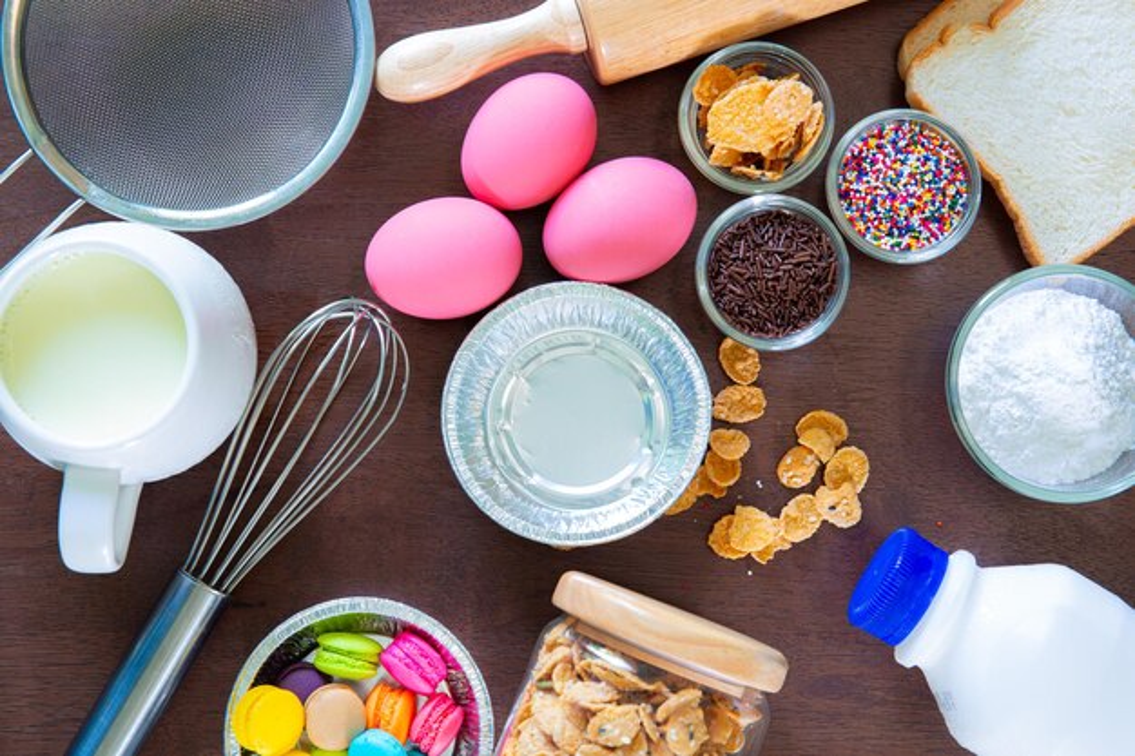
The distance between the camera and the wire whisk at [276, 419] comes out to 71cm.
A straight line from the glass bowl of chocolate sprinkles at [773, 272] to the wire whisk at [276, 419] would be 20cm long.
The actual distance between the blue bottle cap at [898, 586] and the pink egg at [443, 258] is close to 20cm.
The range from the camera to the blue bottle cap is 65cm.
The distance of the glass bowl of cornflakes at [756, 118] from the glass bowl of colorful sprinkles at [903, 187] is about 7cm.
